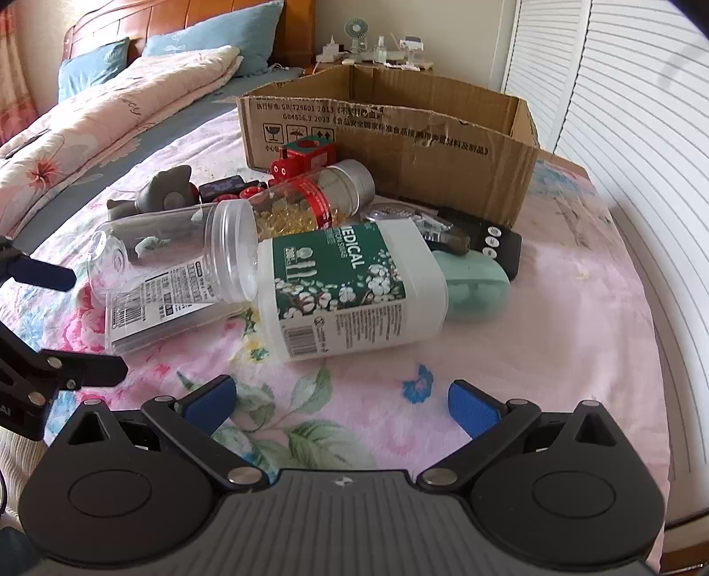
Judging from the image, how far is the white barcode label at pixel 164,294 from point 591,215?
15.5 inches
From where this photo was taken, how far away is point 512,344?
6.7 inches
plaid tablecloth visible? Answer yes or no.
no
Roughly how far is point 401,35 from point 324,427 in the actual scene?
62.0 inches
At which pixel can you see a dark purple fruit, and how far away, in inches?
I can't see the dark purple fruit here.
